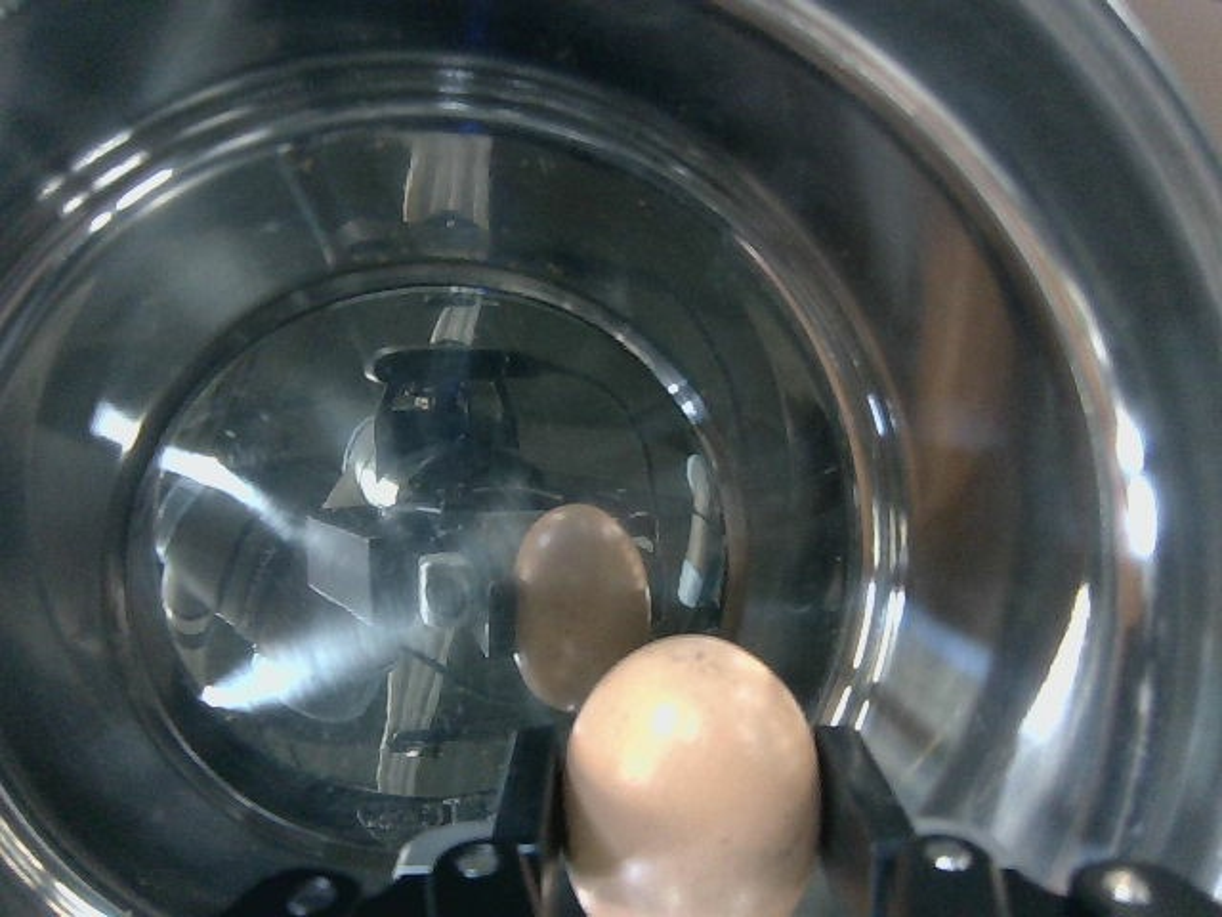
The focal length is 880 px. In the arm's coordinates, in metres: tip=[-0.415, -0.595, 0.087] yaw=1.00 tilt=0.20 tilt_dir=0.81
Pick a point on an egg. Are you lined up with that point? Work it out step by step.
Egg: at (692, 765)
Spot straight below the gripper: (684, 778)
Error right in the image ~ -0.006 m
Error up in the image ~ 0.016 m
Image right, in the arm's axes = (cos(yaw), sin(yaw)) = (cos(1.00), sin(1.00)) = (0.540, 0.841)
Image up, in the arm's axes = (-sin(yaw), cos(yaw)) = (-0.841, 0.540)
Move = error right * image right + error up * image up = -0.006 * (0.540, 0.841) + 0.016 * (-0.841, 0.540) = (-0.017, 0.004) m
Goal = tip + move = (-0.415, -0.595) + (-0.017, 0.004) = (-0.432, -0.591) m
Length of the move = sqrt((-0.017)**2 + 0.004**2) = 0.017 m
Lined up (within 0.02 m)? 0.017 < 0.02, so yes
